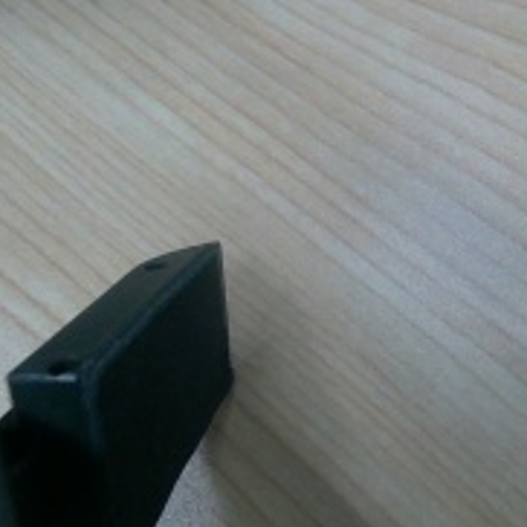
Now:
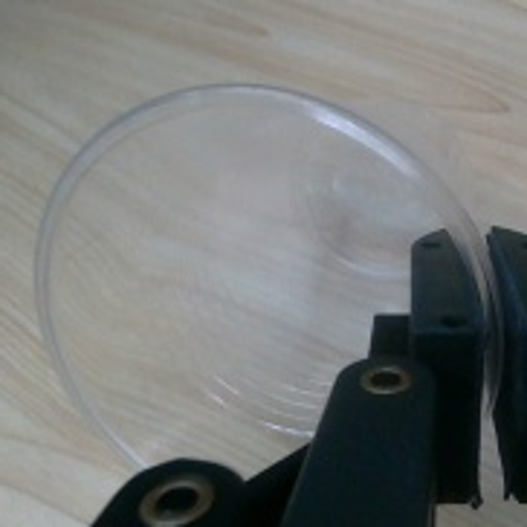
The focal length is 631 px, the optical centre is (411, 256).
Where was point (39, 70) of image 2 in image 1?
out of view
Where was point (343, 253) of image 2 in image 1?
out of view
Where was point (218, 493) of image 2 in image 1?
on the gripper
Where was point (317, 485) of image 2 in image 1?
on the gripper
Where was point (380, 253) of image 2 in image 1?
out of view
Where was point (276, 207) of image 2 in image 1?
out of view
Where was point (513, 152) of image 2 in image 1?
out of view
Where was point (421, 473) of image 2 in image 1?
on the gripper
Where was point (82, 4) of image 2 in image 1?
out of view
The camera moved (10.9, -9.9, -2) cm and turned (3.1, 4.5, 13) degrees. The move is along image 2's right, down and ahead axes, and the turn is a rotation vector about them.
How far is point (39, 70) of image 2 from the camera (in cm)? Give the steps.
In image 1: out of view, so can't triangulate
Depth by eye ≈ 23.7 cm
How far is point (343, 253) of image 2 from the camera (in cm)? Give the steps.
In image 1: out of view, so can't triangulate
Depth by eye ≈ 17.0 cm
